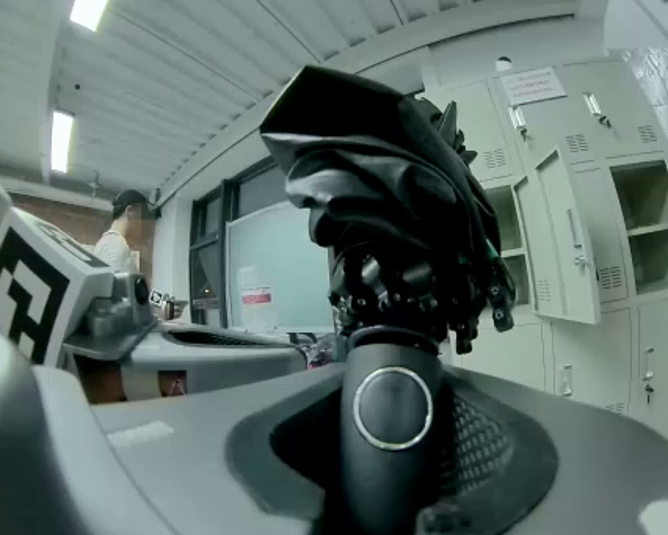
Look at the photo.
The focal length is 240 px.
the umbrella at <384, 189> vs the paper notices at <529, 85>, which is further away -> the paper notices
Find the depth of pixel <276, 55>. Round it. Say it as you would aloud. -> one hundred fifty-one centimetres
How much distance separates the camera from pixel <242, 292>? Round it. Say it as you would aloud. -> one hundred sixty-one centimetres
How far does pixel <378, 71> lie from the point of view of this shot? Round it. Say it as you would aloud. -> one hundred thirty-eight centimetres
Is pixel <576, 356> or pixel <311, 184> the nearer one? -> pixel <311, 184>
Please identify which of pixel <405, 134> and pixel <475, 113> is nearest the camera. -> pixel <405, 134>
